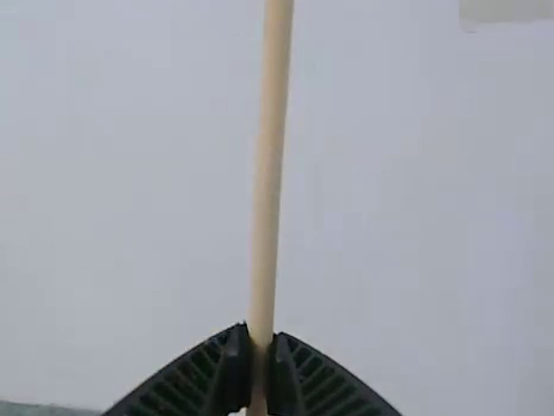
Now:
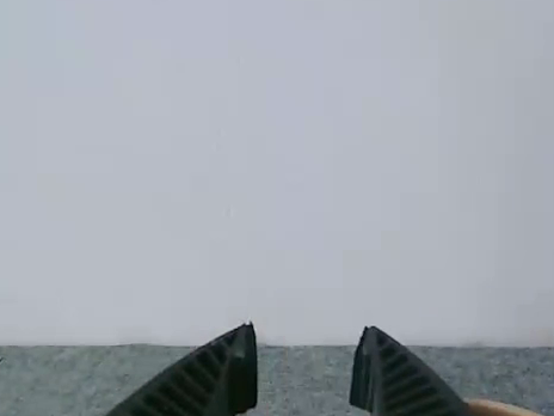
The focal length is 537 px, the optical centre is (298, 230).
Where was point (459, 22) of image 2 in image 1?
[520, 155]
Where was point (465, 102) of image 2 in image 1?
[523, 224]
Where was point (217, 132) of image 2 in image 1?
[287, 229]
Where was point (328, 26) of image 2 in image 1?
[399, 149]
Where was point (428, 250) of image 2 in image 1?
[479, 358]
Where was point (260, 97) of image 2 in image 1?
[331, 203]
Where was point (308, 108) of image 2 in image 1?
[374, 216]
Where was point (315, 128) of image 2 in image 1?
[379, 235]
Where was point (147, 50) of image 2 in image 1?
[234, 155]
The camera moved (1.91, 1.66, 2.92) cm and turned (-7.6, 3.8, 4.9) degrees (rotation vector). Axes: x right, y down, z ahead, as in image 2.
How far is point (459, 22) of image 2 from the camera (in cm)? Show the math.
Same point in image 1: (520, 155)
Lens distortion: small
Without the rotation = (520, 155) rotated by (7.6, -3.8, -4.9) degrees = (475, 66)
Disparity in y = 66 − 22 = 44 px
Pixels from centre = 66 − 230 = -164 px
Depth = (focal length × move down − pixels from centre × move ahead) ÷ disparity = (537 × 1.66 − (-164) × 2.92) ÷ 44 = (891.42 − (-478.88)) ÷ 44 = 1370.3 ÷ 44 = 31.1 cm
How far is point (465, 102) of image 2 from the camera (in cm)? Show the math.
Same point in image 1: (523, 224)
Lens distortion: small
Without the rotation = (523, 224) rotated by (7.6, -3.8, -4.9) degrees = (480, 136)
Disparity in y = 136 − 102 = 34 px
Pixels from centre = 136 − 230 = -94 px
Depth = (focal length × move down − pixels from centre × move ahead) ÷ disparity = (537 × 1.66 − (-94) × 2.92) ÷ 34 = (891.42 − (-274.48)) ÷ 34 = 1165.9 ÷ 34 = 34.3 cm
